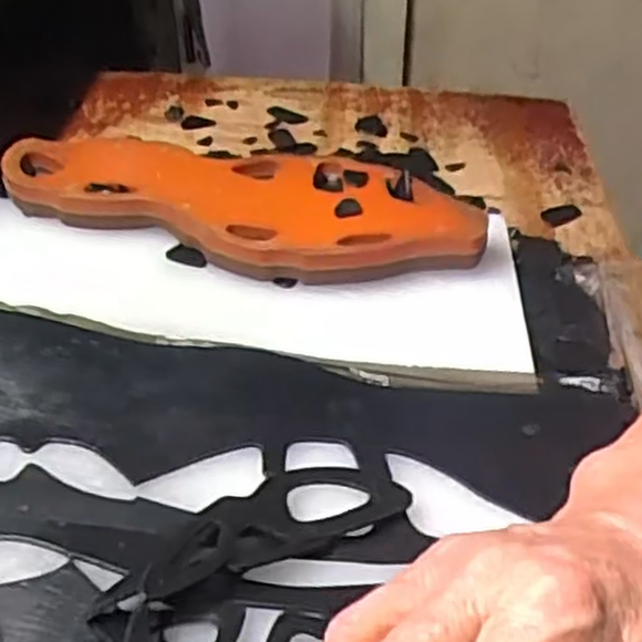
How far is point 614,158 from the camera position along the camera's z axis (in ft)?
5.90

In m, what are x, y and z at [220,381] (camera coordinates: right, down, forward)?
(-0.050, 0.030, 0.426)

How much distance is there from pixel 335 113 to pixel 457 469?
438mm

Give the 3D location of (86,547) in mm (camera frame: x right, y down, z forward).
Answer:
(-96, 92, 350)

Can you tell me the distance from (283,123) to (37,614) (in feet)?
1.63

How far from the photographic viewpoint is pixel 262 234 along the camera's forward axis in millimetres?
501

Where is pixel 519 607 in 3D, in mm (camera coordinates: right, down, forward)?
(57, 83, 247)

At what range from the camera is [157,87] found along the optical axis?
2.537 ft

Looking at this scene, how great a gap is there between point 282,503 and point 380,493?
42 millimetres

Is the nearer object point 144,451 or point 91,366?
point 144,451

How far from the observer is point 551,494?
1.219 ft

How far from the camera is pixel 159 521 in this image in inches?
14.20

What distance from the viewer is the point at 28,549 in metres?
0.35

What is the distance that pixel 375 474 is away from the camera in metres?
0.38

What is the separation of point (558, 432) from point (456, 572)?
14.9 centimetres

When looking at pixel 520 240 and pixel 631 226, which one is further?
pixel 631 226

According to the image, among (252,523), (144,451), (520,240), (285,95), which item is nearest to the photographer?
(252,523)

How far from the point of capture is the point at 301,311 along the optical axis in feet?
1.60

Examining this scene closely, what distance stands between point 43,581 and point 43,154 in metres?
0.33

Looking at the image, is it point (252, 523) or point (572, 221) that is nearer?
point (252, 523)

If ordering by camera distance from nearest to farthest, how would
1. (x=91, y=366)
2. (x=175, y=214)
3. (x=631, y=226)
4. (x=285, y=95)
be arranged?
(x=91, y=366), (x=175, y=214), (x=285, y=95), (x=631, y=226)

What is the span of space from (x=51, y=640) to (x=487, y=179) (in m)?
0.47

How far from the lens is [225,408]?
412 mm
